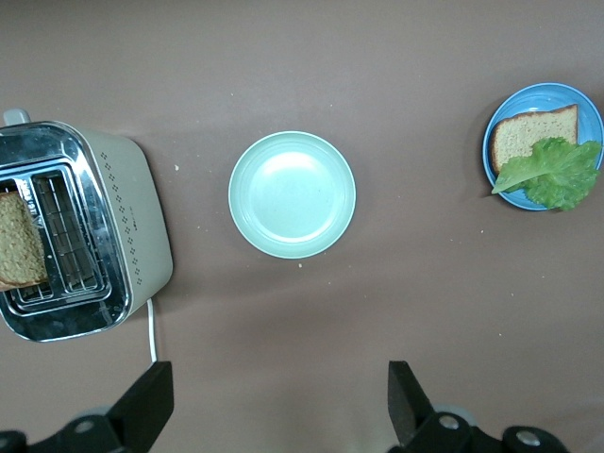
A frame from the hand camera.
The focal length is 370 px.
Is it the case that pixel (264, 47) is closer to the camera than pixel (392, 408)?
no
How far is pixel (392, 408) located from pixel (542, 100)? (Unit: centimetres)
63.2
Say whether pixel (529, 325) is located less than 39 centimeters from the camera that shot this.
no
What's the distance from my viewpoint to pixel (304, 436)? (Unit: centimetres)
66.2
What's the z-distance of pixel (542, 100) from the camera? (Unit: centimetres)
58.9
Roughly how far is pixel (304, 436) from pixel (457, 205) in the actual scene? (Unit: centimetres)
49.3
